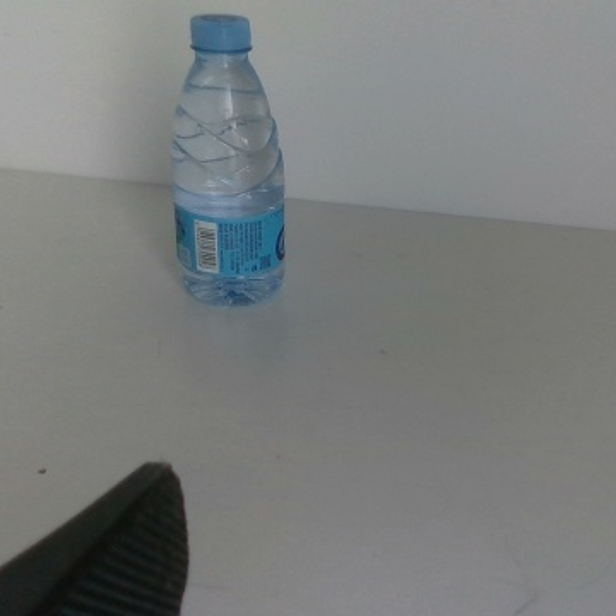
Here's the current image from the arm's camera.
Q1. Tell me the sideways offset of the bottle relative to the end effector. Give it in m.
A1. 0.096 to the left

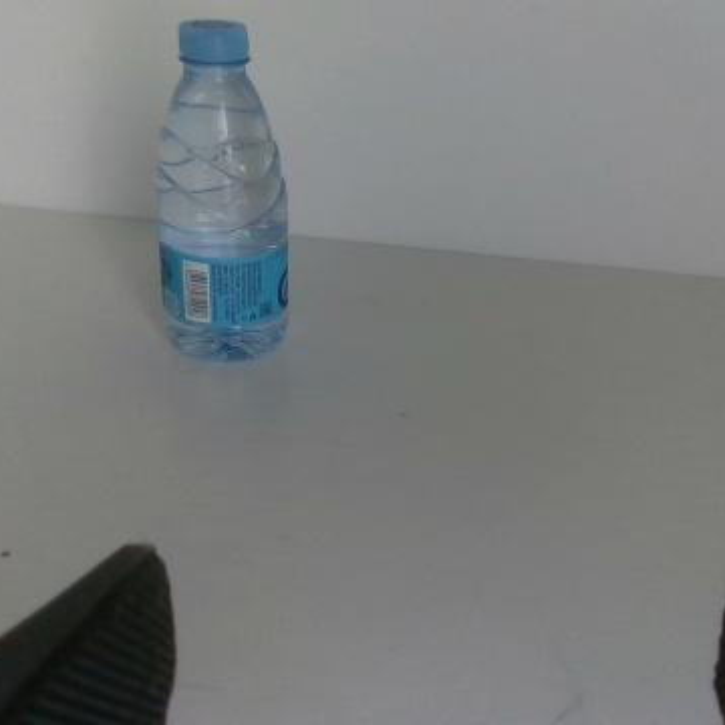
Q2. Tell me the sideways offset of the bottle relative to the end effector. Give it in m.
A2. 0.099 to the left

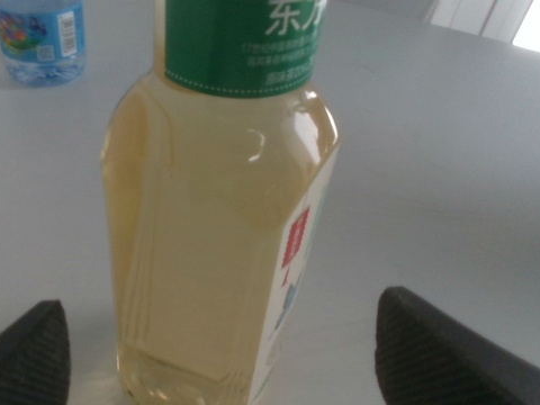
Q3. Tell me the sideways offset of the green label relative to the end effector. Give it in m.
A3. 0.003 to the right

